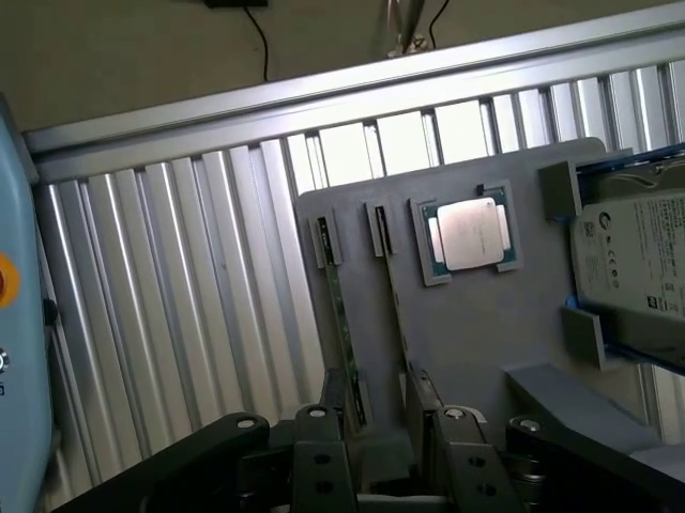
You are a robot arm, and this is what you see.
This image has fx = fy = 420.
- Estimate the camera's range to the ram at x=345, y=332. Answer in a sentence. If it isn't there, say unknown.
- The ram at x=345, y=332 lies at roughly 273 millimetres from the camera.
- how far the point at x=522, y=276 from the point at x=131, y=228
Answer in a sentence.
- Taking depth into account, the point at x=522, y=276 and the point at x=131, y=228 are 269 millimetres apart.
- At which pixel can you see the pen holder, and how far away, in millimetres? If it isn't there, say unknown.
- unknown
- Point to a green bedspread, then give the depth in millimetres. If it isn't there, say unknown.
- unknown
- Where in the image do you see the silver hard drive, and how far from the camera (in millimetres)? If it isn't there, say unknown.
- x=642, y=258, 209 millimetres
